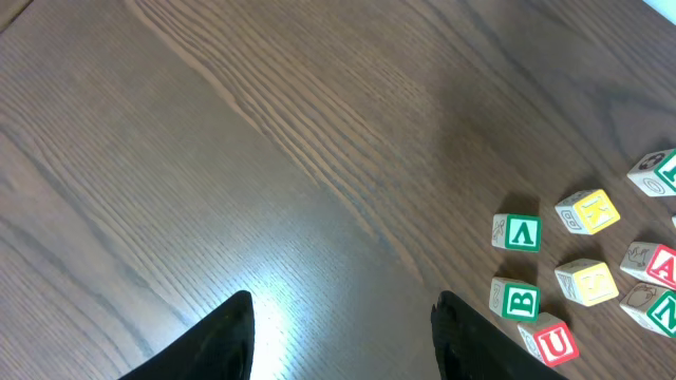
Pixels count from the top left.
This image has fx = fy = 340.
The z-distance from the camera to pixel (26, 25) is 14.8 in.
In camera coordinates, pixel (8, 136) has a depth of 14.5 in.
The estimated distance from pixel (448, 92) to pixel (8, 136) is 18.4 in.
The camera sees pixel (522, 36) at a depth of 13.4 in.
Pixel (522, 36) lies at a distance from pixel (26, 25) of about 20.9 in.
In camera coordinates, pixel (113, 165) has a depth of 14.1 in.
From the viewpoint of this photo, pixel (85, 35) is 14.6 in away.
